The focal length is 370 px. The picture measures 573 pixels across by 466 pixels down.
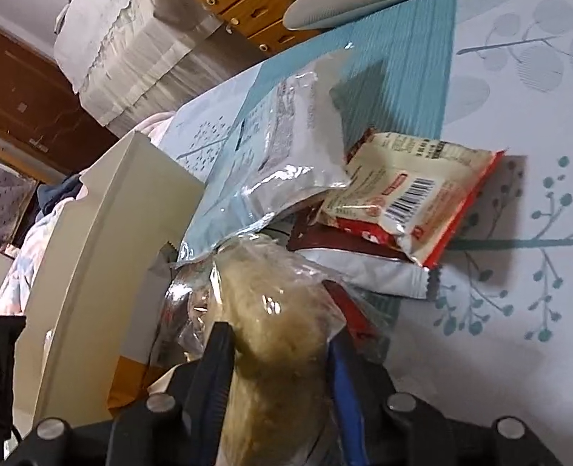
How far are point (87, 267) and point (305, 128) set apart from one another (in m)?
0.176

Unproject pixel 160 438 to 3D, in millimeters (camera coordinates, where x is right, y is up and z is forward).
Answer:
(-26, -43, 66)

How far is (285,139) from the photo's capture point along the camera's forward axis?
19.7 centimetres

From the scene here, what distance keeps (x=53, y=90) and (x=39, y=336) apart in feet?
11.324

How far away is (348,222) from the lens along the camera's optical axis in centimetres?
16.9

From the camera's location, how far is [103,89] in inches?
74.96

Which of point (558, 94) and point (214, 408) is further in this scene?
point (558, 94)

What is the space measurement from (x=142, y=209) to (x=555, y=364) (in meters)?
0.275

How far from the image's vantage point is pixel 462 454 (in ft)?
0.205

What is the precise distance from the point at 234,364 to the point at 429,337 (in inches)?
3.12

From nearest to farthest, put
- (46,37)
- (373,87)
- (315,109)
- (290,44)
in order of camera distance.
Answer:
(315,109), (373,87), (290,44), (46,37)

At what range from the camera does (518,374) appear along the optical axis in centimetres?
10.8

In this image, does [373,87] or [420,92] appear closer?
[420,92]

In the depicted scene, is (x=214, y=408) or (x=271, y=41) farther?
(x=271, y=41)

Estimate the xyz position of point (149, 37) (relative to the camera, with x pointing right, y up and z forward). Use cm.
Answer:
(-58.1, 83.5, 135.2)

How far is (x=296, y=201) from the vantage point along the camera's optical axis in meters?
0.173

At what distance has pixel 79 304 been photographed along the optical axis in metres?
0.226

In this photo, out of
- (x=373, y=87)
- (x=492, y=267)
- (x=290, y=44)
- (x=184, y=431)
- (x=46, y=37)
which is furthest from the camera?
(x=46, y=37)

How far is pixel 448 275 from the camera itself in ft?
0.480

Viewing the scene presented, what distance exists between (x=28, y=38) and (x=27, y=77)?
40.1 centimetres

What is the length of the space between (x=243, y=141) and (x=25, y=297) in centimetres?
133.3

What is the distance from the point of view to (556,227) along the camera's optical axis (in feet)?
0.389

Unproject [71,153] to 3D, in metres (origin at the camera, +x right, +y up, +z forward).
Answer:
(-2.048, 0.763, 3.072)
